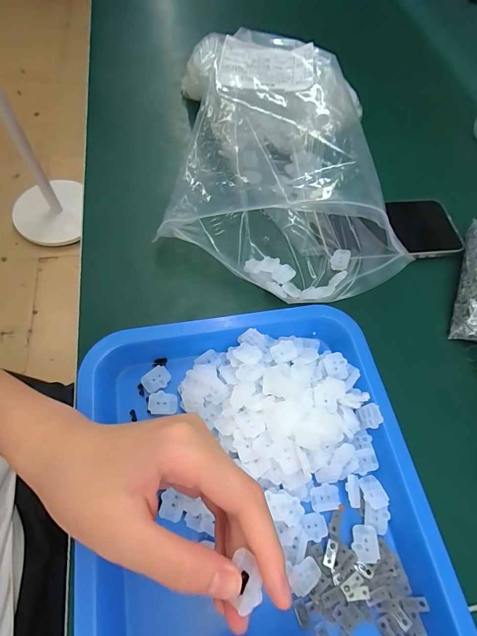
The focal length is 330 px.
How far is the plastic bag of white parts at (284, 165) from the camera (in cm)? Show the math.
Edge pixels: (286, 37), (286, 302)
Physical span ≈ 26.7 cm
Apparent span = 302 - 37 = 265 px
Depth = focal length × physical span / apparent span = 330 × 26.7 / 265 = 33.2 cm
